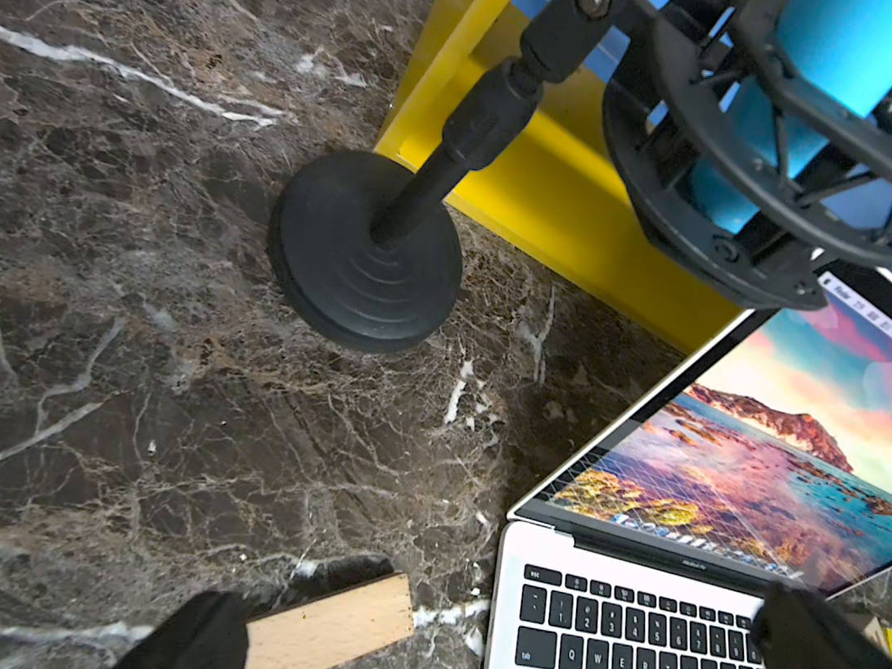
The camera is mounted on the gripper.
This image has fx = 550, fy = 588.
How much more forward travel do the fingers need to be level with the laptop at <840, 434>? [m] 0.152
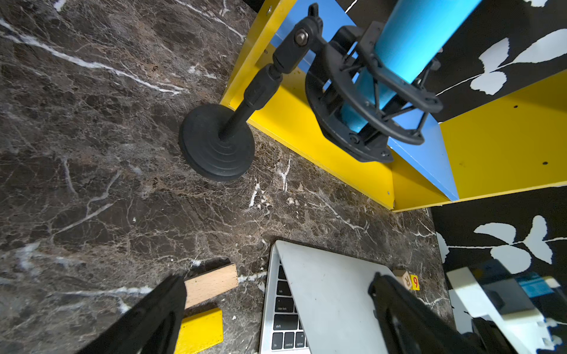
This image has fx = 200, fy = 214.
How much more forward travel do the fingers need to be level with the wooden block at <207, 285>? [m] 0.081
